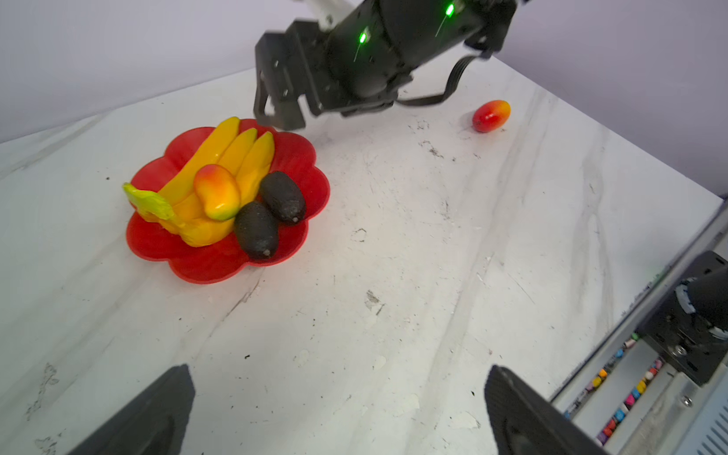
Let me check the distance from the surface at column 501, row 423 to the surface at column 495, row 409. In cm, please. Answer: 0.4 cm
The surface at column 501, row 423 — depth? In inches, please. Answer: 3.6 in
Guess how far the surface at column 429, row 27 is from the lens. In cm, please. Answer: 17.6 cm
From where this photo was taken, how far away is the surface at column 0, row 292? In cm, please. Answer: 32.1 cm
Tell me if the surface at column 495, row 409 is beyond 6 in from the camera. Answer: no
